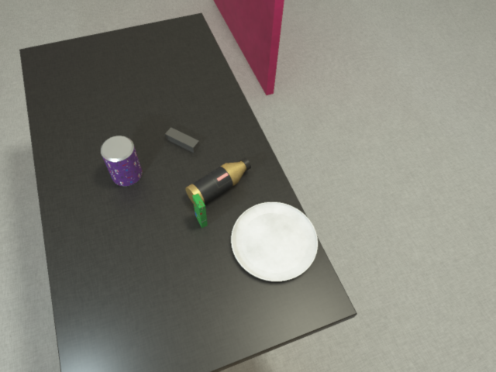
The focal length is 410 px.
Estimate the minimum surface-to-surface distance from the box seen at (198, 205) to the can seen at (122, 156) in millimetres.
173 mm
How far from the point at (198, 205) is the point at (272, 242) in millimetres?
190 mm
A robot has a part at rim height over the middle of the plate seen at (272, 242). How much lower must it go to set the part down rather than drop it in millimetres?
12 mm
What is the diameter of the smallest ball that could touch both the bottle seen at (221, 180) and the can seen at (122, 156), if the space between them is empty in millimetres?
126 mm
